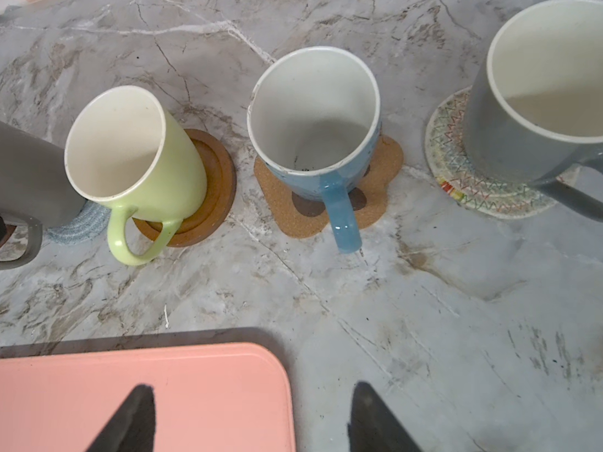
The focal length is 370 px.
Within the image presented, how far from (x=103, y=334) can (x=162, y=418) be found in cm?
9.0

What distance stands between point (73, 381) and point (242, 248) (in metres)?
0.189

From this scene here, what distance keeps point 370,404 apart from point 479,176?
0.257 meters

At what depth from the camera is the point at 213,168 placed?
1.102ft

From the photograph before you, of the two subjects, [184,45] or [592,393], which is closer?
[592,393]

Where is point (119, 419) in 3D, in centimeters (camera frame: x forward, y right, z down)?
(7.9, -4.0, 3.9)

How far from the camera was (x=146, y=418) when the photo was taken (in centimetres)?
8.6

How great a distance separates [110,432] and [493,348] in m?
0.272

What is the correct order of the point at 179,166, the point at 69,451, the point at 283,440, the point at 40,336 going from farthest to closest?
the point at 40,336, the point at 69,451, the point at 283,440, the point at 179,166

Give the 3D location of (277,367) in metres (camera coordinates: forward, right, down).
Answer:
(0.289, -0.021, 0.098)

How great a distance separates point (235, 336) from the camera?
0.312 metres

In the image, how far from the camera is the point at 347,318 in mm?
303

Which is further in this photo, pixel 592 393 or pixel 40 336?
pixel 40 336

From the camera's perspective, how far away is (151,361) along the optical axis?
31.4 centimetres

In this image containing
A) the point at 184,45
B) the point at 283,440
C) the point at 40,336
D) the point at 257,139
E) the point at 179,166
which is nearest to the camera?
the point at 257,139

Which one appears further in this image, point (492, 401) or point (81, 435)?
point (81, 435)

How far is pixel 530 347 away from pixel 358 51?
26.1 cm

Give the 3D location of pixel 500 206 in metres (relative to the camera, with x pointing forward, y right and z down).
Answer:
(0.298, 0.144, -0.015)

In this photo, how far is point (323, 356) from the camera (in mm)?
299

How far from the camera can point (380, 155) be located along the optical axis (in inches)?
12.59

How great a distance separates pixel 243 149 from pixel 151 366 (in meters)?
0.198

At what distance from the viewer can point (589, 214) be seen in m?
0.235

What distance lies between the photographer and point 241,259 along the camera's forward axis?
0.324 metres
